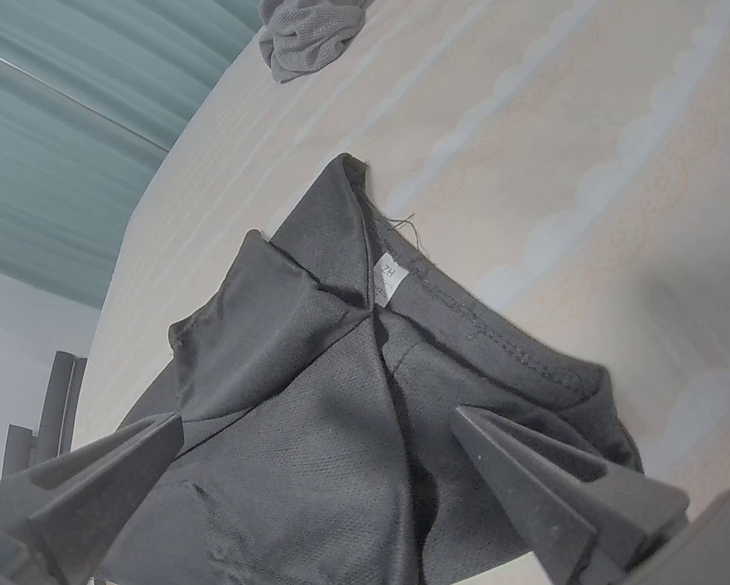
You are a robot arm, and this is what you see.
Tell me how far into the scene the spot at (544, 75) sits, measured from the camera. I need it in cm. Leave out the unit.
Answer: 12.1
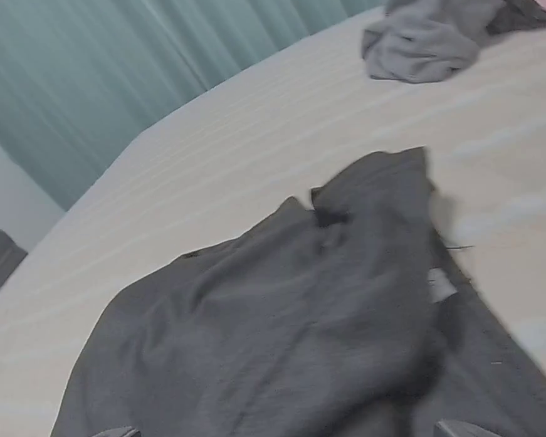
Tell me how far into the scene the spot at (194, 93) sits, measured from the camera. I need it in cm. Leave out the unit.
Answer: 167.5
